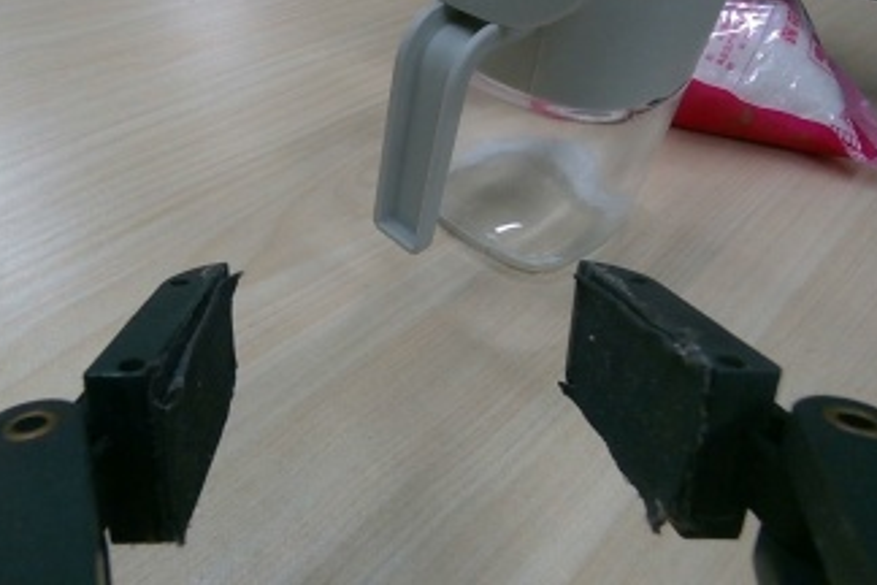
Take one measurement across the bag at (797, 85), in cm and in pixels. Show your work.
Physical size ≈ 6.0 cm
Edges: (786, 147), (811, 19)
Size in pixels = √((811 − 786)² + (147 − 19)²) = 130 px
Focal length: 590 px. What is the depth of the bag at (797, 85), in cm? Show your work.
Depth = focal length × physical size ÷ size in pixels = 590 × 6.0 ÷ 130 = 27.2 cm
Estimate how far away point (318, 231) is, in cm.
22.9
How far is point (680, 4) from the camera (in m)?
0.152
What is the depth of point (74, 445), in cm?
6.3
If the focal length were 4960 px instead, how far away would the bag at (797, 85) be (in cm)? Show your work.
Depth = focal length × physical size ÷ size in pixels = 4960 × 6.0 ÷ 130 = 228.9 cm
